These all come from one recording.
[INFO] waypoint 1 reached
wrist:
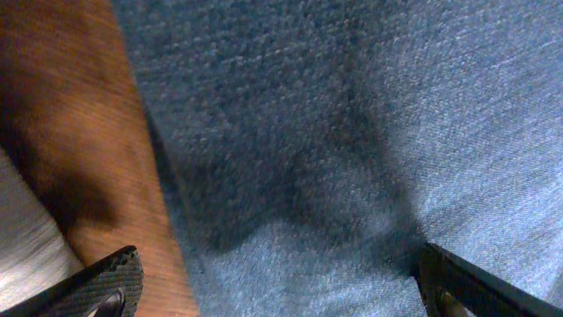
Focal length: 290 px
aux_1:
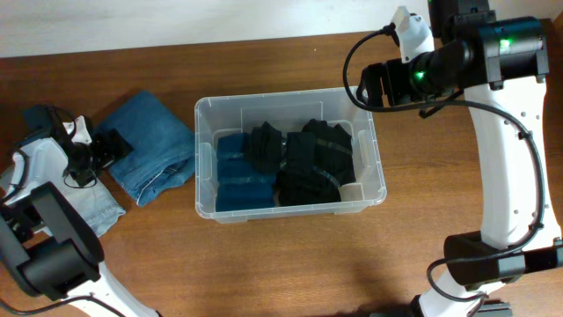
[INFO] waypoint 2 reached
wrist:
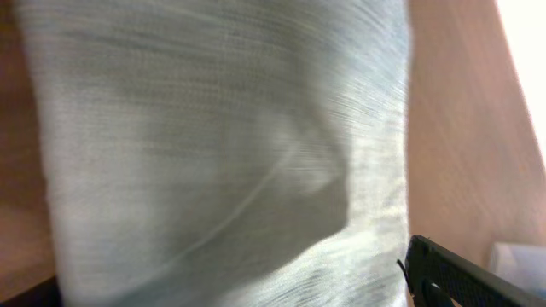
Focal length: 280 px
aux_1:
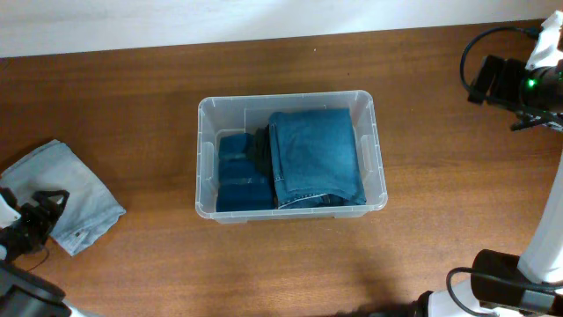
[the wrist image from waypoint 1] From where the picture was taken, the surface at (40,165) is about 9.2 centimeters away.
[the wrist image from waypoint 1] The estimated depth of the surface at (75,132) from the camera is 9.3 centimeters.
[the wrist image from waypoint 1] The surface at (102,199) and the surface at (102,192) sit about 0.3 centimeters from each other.
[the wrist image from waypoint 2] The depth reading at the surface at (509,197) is 41.0 centimeters.
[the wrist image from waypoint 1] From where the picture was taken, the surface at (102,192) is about 10.0 centimeters away.
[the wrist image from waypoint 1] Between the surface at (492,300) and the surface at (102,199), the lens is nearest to the surface at (492,300).
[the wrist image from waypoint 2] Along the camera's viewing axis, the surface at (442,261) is 7.5 centimeters out.
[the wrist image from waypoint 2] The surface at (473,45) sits 33.6 centimeters from the camera.
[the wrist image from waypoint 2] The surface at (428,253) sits 8.2 centimeters from the camera.
